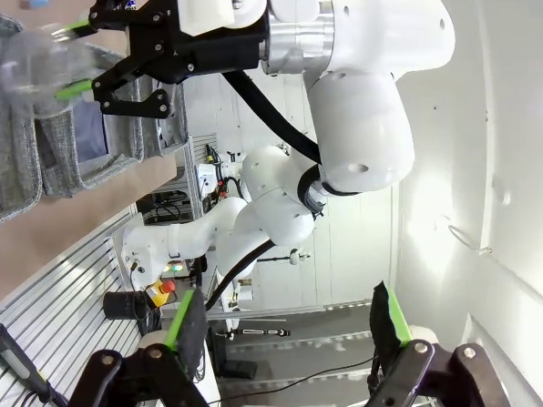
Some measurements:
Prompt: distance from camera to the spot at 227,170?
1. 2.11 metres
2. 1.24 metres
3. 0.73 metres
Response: 1

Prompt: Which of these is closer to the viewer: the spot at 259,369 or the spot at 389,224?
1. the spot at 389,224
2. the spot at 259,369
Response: 2

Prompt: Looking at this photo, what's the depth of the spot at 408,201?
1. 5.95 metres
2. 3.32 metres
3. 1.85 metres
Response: 2

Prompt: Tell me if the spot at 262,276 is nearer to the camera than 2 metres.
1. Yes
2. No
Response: 2

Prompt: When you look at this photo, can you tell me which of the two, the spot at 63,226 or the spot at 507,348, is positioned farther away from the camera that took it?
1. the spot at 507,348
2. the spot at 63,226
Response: 1

